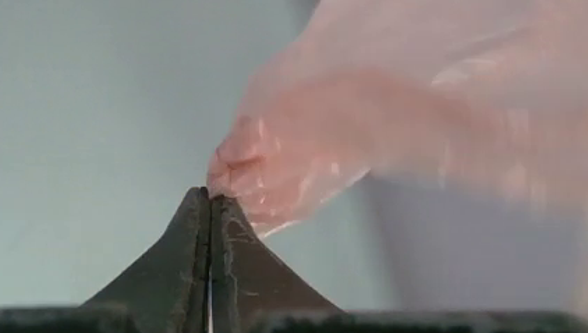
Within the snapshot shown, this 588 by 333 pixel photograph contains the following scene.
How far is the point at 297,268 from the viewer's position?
73.9 cm

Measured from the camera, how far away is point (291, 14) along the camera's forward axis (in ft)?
2.976

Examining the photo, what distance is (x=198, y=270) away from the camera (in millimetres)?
95

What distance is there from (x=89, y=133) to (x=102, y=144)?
0.055 feet

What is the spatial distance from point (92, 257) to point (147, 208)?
8.3 centimetres

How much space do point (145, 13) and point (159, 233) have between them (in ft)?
0.867

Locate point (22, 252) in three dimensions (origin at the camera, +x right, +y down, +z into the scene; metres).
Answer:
(-0.231, 0.074, 0.488)

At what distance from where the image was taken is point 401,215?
93.5 cm

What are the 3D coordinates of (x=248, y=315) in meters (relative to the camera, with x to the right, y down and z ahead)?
(-0.006, 0.019, 0.077)

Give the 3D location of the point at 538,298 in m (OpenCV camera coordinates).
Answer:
(0.309, 0.168, 0.822)

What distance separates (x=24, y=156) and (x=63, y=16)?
168 mm

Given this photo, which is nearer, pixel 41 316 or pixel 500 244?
pixel 41 316

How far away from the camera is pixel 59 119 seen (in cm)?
55.2

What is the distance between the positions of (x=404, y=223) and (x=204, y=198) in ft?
2.694

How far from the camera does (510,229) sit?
0.844m

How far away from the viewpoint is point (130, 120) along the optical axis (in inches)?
24.28

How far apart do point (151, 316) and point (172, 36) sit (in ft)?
2.180

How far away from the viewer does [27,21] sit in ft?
1.827

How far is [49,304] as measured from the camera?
1.609ft

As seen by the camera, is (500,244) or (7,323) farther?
(500,244)
